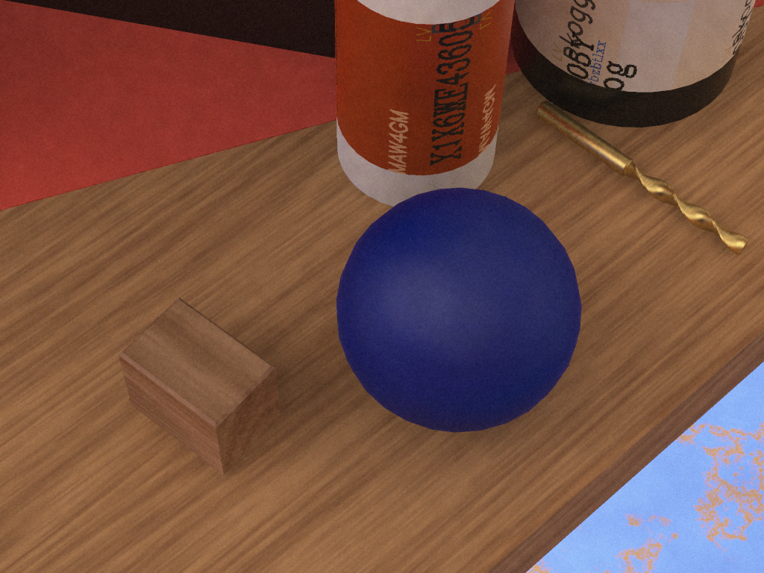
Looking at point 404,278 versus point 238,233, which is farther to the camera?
point 238,233

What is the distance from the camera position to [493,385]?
32.5cm

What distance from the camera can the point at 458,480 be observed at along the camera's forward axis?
1.165 ft

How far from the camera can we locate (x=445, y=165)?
1.260 feet

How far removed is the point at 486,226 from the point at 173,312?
0.254 ft

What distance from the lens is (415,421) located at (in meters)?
0.340

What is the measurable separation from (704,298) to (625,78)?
0.063m

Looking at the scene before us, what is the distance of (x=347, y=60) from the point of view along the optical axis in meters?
0.364

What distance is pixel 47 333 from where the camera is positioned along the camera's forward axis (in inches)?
14.79

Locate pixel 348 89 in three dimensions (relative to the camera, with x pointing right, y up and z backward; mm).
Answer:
(-8, 49, -373)

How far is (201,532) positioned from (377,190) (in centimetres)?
10.4

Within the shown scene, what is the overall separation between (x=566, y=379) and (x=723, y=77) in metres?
0.105

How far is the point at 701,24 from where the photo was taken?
38.4cm

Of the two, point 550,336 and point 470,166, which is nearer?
point 550,336

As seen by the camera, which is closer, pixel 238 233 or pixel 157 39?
pixel 238 233

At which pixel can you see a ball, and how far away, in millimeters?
(458,310), 319 millimeters

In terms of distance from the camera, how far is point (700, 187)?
0.404m

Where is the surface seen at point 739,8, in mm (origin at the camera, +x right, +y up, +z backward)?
(93, 72, -389)
